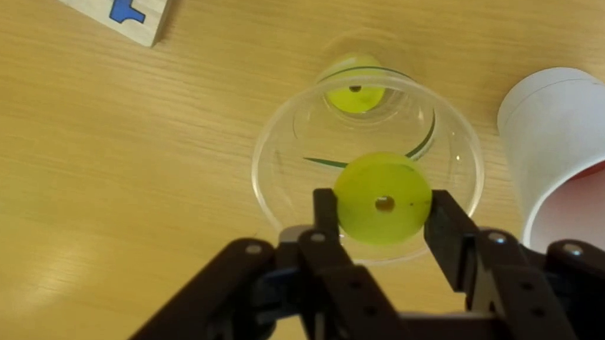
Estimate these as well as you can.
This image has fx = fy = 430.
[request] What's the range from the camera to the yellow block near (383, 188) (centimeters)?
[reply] 16.0 centimeters
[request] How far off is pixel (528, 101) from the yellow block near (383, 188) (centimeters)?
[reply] 12.3 centimeters
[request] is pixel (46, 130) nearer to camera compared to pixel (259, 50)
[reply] no
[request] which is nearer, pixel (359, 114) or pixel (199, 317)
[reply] pixel (199, 317)
